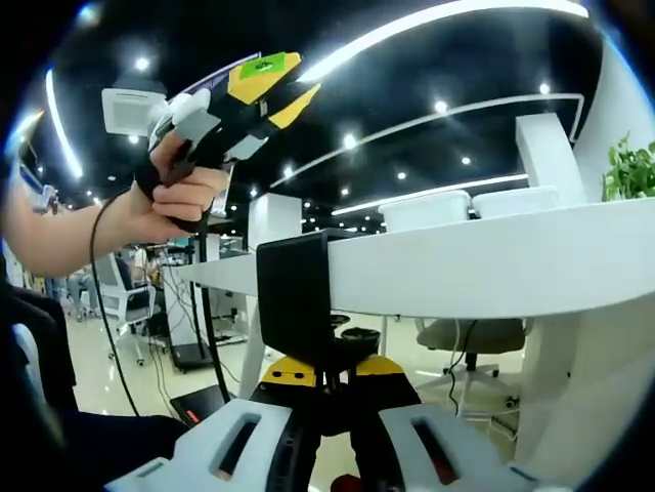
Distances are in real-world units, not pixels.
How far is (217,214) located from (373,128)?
3301mm

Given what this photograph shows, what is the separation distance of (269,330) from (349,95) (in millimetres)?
3241

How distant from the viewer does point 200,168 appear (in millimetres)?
151

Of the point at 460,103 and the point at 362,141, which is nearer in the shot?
the point at 460,103

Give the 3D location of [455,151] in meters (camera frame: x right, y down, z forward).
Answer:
(2.333, -1.919, 3.570)

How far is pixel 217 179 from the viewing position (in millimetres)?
167

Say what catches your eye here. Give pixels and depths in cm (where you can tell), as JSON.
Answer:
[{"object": "black fixture", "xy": [295, 292], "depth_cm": 8.4}, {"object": "thin retaining clip stem", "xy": [330, 381]}, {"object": "black cable", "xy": [210, 328]}, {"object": "white desk", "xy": [491, 256], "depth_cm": 4.3}]

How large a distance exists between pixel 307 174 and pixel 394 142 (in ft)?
7.002

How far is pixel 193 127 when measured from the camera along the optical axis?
111 millimetres

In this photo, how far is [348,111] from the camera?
9.276ft

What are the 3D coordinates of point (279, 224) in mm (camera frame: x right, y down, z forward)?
(-1343, -506, 4779)

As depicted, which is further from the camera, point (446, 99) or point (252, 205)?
point (252, 205)

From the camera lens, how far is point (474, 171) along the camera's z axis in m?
4.121

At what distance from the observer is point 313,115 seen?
2910mm

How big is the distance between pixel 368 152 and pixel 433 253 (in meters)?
4.383

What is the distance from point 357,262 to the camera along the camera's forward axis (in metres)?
0.069

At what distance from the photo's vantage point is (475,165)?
3880 millimetres
